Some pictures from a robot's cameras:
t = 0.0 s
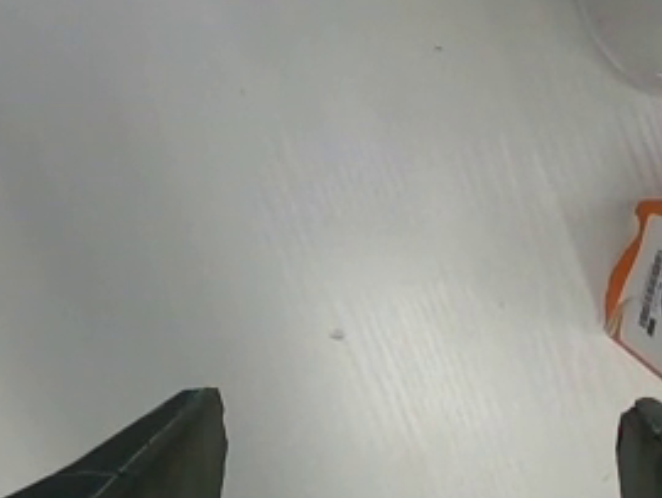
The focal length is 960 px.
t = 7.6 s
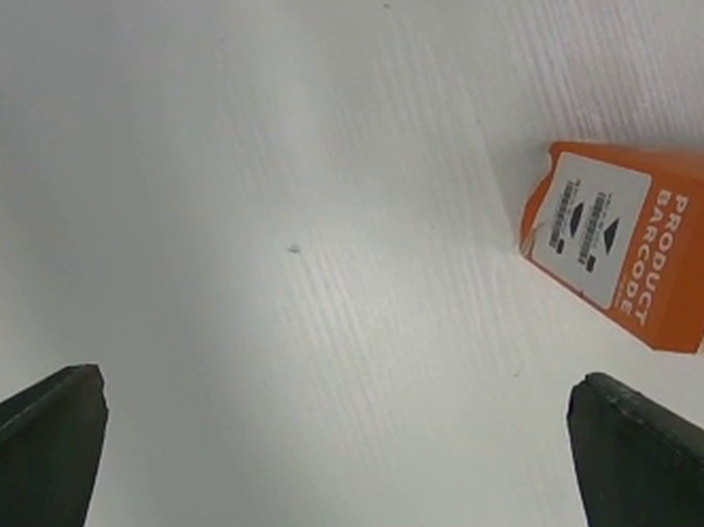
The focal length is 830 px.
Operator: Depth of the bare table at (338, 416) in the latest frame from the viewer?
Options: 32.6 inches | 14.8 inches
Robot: 14.8 inches
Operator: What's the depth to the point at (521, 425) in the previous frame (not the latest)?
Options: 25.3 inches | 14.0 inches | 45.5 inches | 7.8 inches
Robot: 14.0 inches
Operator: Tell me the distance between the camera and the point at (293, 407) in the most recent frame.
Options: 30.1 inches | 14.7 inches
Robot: 14.7 inches
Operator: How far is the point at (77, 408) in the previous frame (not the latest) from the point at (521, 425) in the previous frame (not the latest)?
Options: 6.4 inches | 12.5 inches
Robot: 6.4 inches
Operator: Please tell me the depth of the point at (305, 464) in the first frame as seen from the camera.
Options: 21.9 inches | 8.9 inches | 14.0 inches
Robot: 14.0 inches
